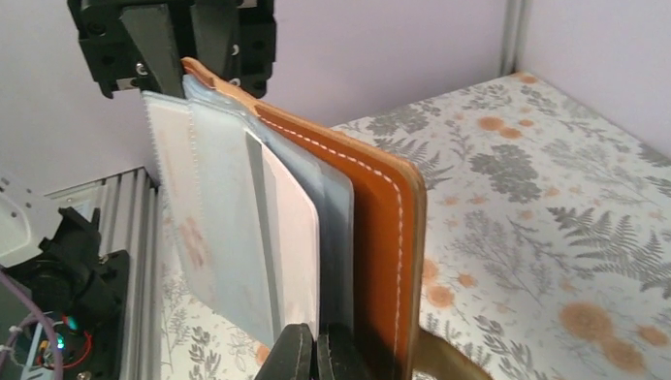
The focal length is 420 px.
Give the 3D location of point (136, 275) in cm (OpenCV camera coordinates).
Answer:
(-27.4, 11.8, 55.3)

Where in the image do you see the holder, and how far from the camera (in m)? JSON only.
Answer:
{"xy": [384, 222], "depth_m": 0.079}

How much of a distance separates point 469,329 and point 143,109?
23.26 inches

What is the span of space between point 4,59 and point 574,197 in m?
0.814

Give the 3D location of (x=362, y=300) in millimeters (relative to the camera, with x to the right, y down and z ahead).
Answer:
(6, 24, 90)

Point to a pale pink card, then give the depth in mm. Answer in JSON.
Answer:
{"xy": [292, 222], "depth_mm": 93}

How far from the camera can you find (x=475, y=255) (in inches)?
20.01

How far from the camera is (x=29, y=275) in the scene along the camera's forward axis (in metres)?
0.400

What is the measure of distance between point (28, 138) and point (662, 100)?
94.2 cm

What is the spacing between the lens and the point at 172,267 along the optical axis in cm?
55.9

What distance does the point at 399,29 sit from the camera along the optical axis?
2.403 feet

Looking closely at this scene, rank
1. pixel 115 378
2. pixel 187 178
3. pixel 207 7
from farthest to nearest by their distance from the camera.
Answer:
pixel 115 378 > pixel 207 7 > pixel 187 178

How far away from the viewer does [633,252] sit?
0.484 m

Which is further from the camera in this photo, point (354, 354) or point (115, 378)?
point (115, 378)

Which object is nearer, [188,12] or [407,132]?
[188,12]

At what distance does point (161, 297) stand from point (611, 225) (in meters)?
0.567

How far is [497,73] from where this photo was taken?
2.794ft

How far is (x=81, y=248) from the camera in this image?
434 mm

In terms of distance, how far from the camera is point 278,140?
9.5cm
